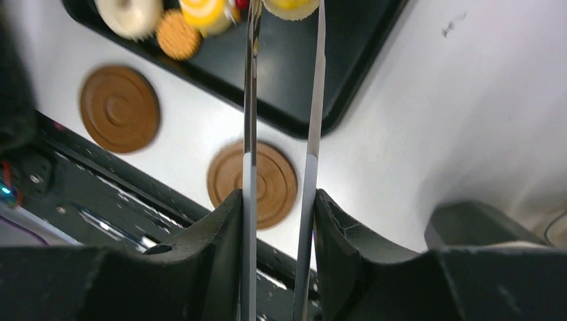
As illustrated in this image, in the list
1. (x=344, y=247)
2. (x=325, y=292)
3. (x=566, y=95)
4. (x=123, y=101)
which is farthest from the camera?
(x=123, y=101)

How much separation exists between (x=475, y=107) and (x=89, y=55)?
43.7cm

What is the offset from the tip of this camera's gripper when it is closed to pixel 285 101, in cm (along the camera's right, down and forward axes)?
(0.6, -8.1, 16.5)

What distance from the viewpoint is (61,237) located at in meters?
0.430

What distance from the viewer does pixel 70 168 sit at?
398mm

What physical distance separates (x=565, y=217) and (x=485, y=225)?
0.123 meters

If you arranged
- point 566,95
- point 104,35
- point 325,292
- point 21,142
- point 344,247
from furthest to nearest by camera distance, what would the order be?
point 21,142 → point 104,35 → point 566,95 → point 325,292 → point 344,247

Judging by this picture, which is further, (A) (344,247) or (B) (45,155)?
(B) (45,155)

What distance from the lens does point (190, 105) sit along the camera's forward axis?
0.341m

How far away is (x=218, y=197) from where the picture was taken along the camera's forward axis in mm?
353

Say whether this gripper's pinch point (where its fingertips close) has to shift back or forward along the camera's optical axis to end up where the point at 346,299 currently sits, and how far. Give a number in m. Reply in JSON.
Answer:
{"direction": "back", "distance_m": 0.080}

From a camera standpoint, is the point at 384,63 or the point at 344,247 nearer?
the point at 344,247

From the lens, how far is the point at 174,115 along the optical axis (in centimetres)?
34.8

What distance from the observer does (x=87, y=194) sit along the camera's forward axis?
0.401 meters

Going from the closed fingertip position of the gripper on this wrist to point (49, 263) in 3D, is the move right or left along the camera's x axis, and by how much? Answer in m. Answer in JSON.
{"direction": "left", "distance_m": 0.026}

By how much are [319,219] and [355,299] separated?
50mm

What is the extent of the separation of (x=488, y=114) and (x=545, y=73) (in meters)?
0.054

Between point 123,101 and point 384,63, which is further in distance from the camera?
point 123,101

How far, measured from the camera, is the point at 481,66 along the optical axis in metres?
0.269

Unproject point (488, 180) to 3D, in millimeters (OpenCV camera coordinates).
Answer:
(210, 20, 291)

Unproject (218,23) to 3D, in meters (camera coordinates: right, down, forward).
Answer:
(-0.063, -0.138, 0.286)

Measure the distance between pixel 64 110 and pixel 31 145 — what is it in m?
0.076

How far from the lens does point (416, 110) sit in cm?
29.0

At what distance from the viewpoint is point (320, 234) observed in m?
0.111

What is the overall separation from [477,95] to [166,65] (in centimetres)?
31.7

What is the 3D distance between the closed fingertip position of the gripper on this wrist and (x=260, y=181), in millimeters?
190

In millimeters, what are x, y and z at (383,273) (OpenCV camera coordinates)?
(16, 18, 46)
